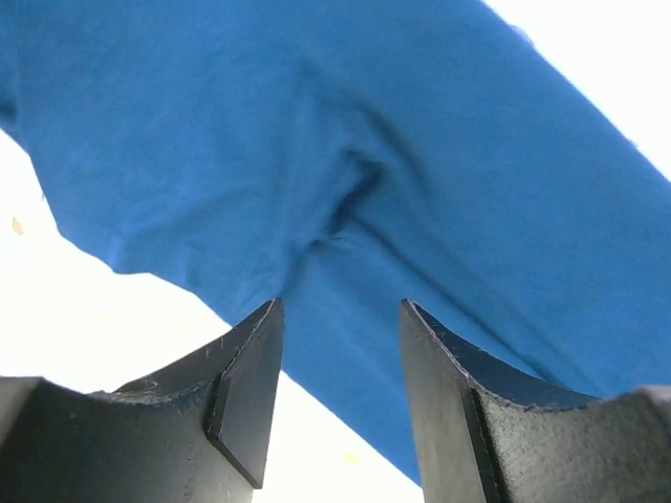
### I need the approach-axis distance from the fingertips to the navy cloth at (343, 157). In cm, please. No need to be exact.
Roughly 7 cm

### Does the hand's line of travel pass the navy cloth at (343, 157) at a distance of 2.7 cm or less? True or false?
True

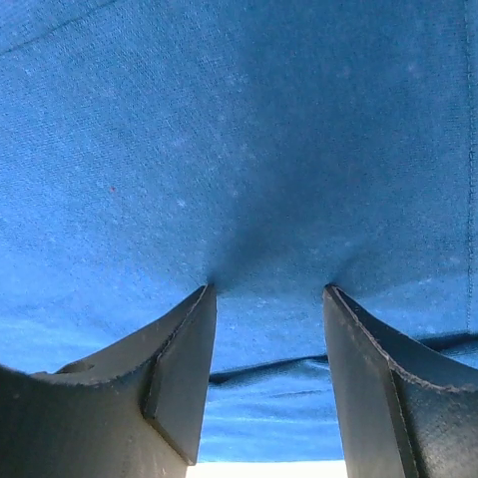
### Does the hand's line of travel pass the navy cloth at (148, 150) at a distance of 3 cm or less? True or false?
False

